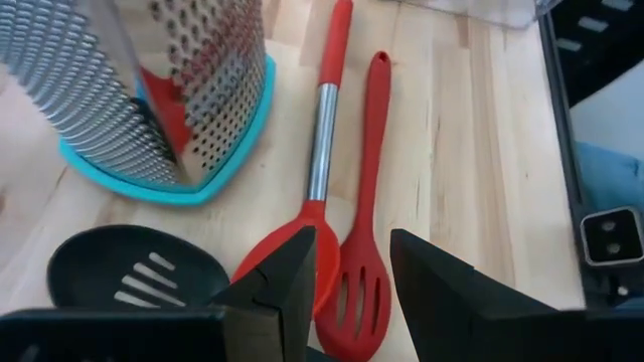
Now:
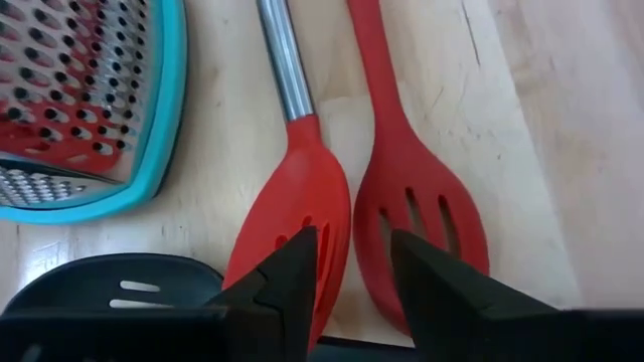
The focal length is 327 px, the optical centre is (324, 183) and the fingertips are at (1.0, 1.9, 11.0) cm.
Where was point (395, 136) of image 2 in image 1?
[364, 233]
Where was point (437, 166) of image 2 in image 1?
[380, 261]
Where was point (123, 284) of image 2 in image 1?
[151, 254]
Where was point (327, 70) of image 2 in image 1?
[337, 177]
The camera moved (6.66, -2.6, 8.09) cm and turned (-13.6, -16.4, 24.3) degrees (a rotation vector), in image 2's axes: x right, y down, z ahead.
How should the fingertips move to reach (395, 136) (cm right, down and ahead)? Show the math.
Same point in image 1: (364, 233)
Lens distortion: small
Without the rotation = (364, 233) rotated by (13.6, 16.4, -24.3) degrees = (465, 114)
Shift in x = 465 - 395 = 70 px
Pixels from centre = 465 - 324 = 141 px
Depth = (focal length * move right - pixels from centre * move ahead) / shift = (327 * 6.66 - 141 * 8.09) / 70 = (2177.82 - 1140.69) / 70 = 1037.13 / 70 = 14.8 cm
Right of the camera = (x - centre x) * depth / focal length = (395 - 324) * 14.8 / 327 = 3.2 cm
Down from the camera = (y - centre y) * depth / focal length = (136 - 183) * 14.8 / 327 = -2.1 cm
From the fingertips = (right, down, depth) - fingertips = (3.2, -2.1, 14.8) - (1.0, 1.9, 11.0) = (2.2, -4.0, 3.8) cm
Between the fingers? no
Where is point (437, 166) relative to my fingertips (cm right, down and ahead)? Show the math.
Same point in image 1: (380, 261)
Lens distortion: small
Without the rotation = (380, 261) rotated by (13.6, 16.4, -24.3) degrees = (493, 134)
Shift in x = 493 - 437 = 56 px
Pixels from centre = 493 - 324 = 169 px
Depth = (focal length * move right - pixels from centre * move ahead) / shift = (327 * 6.66 - 169 * 8.09) / 56 = (2177.82 - 1367.21) / 56 = 810.61 / 56 = 14.5 cm
Right of the camera = (x - centre x) * depth / focal length = (437 - 324) * 14.5 / 327 = 5.0 cm
Down from the camera = (y - centre y) * depth / focal length = (166 - 183) * 14.5 / 327 = -0.8 cm
From the fingertips = (right, down, depth) - fingertips = (5.0, -0.8, 14.5) - (1.0, 1.9, 11.0) = (4.0, -2.7, 3.5) cm
Between the fingers? no
